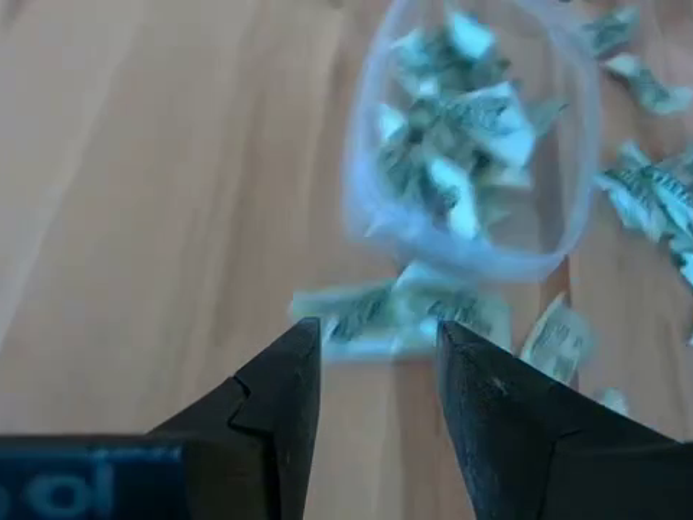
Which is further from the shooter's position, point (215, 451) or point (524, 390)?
point (524, 390)

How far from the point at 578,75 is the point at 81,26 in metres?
0.27

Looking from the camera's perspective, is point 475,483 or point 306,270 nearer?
point 475,483

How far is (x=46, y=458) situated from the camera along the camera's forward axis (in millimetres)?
35

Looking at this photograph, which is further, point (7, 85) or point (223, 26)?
point (223, 26)

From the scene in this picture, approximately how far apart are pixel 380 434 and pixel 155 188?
0.422 feet

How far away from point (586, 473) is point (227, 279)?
0.15 m

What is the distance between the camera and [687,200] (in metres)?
0.24

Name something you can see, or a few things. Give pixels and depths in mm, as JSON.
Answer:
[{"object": "container", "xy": [469, 145], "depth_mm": 205}]

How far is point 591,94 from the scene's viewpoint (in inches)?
11.12

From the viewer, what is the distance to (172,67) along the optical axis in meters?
0.21

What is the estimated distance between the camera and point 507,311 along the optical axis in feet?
0.68

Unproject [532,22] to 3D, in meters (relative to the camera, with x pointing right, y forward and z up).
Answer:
(0.116, 0.293, 0.149)

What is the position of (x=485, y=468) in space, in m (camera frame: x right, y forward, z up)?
(0.024, 0.080, -0.036)

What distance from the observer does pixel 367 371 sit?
7.09 inches

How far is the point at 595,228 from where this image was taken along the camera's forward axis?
9.51 inches

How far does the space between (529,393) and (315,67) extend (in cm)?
20.1

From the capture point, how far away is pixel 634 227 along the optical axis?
243mm
